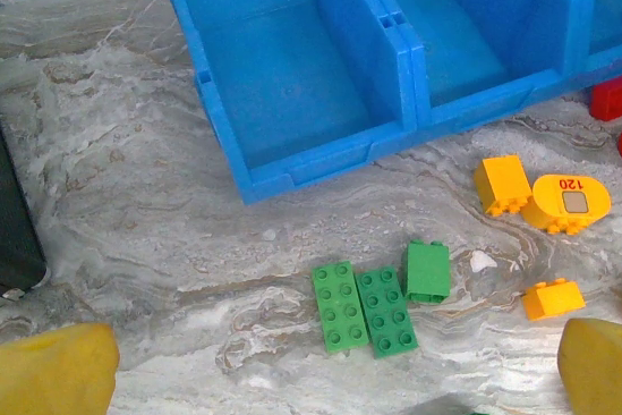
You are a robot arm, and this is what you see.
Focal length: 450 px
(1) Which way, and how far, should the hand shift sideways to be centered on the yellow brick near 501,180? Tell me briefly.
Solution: That's 13.9 cm right.
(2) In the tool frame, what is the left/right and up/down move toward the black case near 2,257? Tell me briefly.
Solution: It's 22.9 cm left and 10.8 cm down.
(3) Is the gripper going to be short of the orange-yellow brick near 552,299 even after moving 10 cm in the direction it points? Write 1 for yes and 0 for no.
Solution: 1
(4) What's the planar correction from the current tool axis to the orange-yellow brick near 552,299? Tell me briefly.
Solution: The gripper should go 16.2 cm right and 15.1 cm down.
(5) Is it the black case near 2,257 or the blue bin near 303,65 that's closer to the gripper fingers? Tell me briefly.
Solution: It's the black case that's closer.
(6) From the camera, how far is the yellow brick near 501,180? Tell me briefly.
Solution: It's roughly 37.0 cm from the lens.
